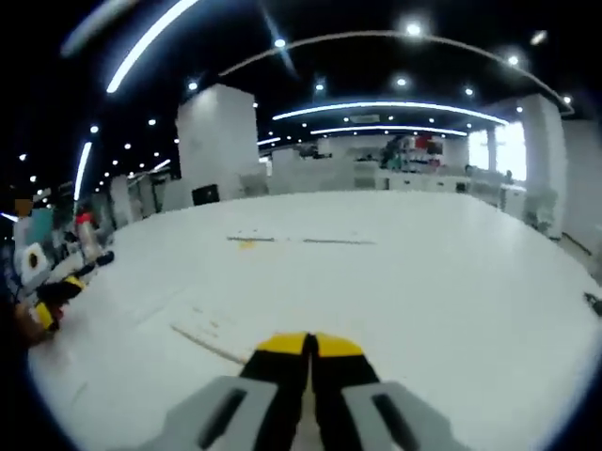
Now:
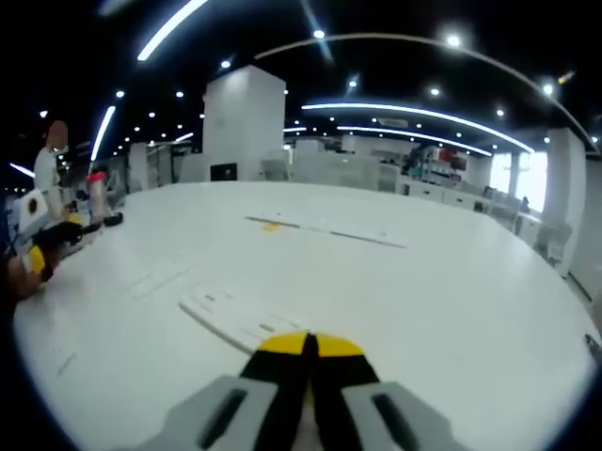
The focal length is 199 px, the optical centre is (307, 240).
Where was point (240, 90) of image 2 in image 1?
[210, 110]
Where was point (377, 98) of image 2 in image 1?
[346, 97]
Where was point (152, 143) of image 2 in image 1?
[132, 174]
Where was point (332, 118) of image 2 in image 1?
[304, 124]
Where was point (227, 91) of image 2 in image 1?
[198, 113]
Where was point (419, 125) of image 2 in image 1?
[390, 117]
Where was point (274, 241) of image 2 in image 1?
[255, 257]
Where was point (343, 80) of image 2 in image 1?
[310, 85]
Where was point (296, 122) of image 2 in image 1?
[270, 133]
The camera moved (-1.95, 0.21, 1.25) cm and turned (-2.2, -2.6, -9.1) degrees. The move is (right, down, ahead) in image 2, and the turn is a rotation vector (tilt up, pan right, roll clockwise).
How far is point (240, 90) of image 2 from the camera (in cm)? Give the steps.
In image 1: (210, 110)
Lens distortion: too large to triangulate
Depth by eye ≈ 225.7 cm
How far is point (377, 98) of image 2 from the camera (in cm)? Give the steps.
In image 1: (346, 97)
Lens distortion: too large to triangulate
Depth by eye ≈ 360.6 cm
